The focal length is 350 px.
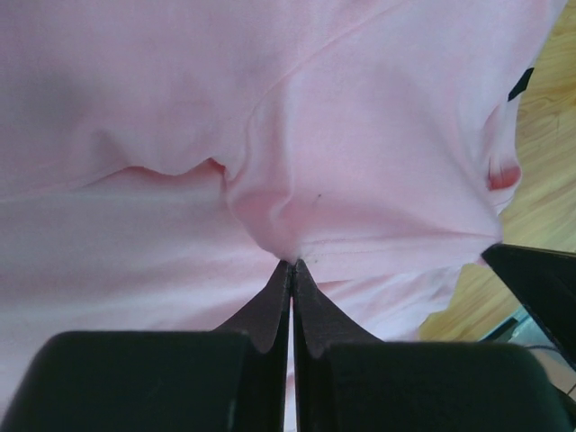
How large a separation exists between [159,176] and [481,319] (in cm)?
49.1

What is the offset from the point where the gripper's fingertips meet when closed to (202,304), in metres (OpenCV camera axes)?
(-0.043, 0.021, 0.021)

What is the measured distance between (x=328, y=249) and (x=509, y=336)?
549 millimetres

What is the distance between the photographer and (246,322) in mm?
80

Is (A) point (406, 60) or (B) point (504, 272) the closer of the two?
(A) point (406, 60)

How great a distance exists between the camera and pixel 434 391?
3.0 cm

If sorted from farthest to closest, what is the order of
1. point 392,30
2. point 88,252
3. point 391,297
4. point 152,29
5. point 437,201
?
1. point 391,297
2. point 437,201
3. point 392,30
4. point 88,252
5. point 152,29

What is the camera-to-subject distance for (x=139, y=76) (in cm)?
11.0

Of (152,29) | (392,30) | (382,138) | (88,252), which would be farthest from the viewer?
(382,138)

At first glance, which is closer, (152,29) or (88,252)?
(152,29)

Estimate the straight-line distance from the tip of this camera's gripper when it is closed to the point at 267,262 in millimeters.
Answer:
32

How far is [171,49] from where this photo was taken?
11.1 centimetres

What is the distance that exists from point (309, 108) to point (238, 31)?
0.144 feet

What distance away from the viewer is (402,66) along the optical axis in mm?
168

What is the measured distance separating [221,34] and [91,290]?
10.6 centimetres

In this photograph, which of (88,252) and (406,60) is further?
(406,60)

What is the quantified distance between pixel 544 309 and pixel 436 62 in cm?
15.1

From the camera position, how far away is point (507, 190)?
0.271m

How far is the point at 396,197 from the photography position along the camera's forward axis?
0.209 metres

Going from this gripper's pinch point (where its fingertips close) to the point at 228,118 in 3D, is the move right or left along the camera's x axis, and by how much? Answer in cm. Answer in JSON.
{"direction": "left", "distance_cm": 2.4}

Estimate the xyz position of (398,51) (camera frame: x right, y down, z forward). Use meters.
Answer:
(0.048, -0.078, 0.162)

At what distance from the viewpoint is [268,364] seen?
0.044 m

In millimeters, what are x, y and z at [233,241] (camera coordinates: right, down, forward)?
(-28, 11, 161)

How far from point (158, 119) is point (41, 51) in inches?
1.39

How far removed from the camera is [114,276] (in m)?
0.137

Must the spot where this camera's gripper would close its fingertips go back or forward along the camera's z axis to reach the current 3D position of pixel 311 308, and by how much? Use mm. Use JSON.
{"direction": "back", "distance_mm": 58}

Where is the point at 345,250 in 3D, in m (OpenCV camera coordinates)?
(0.029, 0.018, 0.199)
